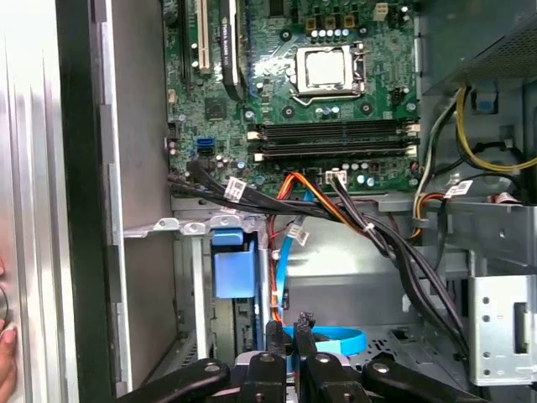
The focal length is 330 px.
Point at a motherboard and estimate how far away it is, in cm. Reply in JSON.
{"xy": [282, 87], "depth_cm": 32.4}
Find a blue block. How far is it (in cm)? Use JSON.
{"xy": [233, 266], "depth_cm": 18.9}
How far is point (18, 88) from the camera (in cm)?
34.8
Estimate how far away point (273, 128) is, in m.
0.317
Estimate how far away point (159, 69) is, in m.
0.315
